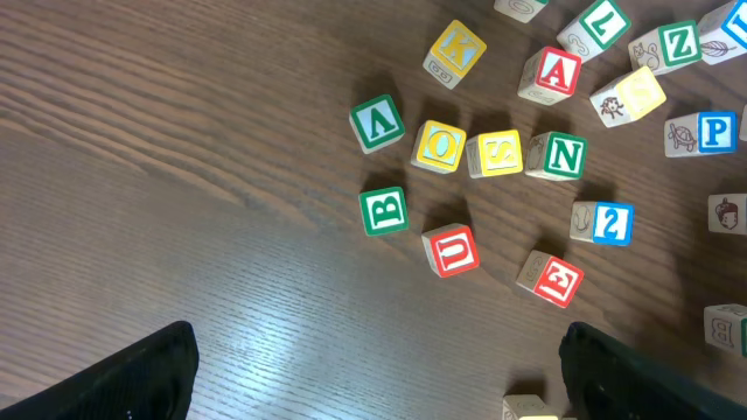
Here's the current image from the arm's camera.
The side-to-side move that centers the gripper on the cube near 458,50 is 2.2 in to the right.
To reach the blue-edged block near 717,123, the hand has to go right.
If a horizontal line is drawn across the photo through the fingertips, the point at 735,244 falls above it.
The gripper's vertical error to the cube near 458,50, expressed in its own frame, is 2.2 in up.
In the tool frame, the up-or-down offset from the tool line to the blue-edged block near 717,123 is 0.3 in up.
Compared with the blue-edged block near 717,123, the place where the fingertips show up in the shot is lower.
